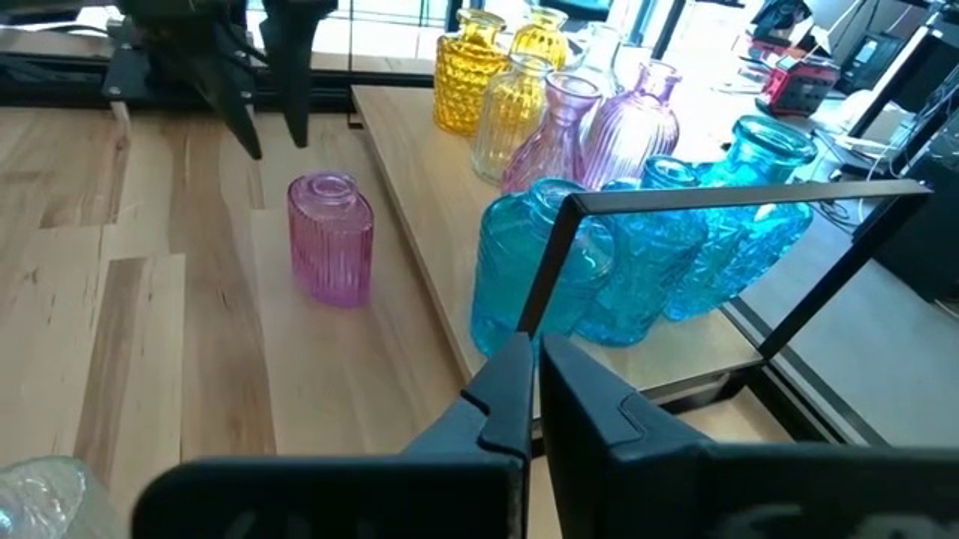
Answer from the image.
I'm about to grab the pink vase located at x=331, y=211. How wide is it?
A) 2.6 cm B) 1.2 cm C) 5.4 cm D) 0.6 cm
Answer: C) 5.4 cm
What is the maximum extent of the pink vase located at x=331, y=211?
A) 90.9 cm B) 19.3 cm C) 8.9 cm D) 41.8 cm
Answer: C) 8.9 cm
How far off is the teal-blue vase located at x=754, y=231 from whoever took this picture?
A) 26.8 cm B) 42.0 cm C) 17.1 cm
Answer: A) 26.8 cm
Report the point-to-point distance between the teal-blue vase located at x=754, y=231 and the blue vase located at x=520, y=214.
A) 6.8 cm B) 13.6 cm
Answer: B) 13.6 cm
